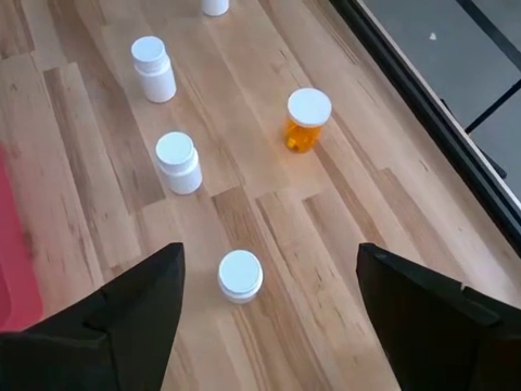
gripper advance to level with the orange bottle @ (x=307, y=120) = 26 centimetres.
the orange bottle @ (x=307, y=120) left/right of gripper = Right.
